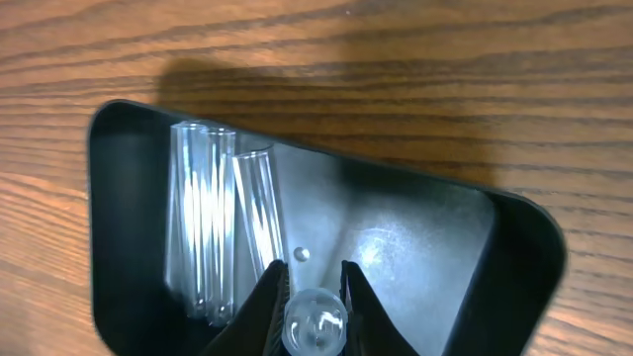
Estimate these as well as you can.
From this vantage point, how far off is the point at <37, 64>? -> Its depth is about 19.7 cm.
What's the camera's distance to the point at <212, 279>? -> 18.8 cm.
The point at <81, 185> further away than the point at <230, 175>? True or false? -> true
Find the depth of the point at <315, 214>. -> Maybe 16.6 cm.
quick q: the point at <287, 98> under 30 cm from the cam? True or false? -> true
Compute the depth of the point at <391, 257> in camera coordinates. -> 16.1 cm.
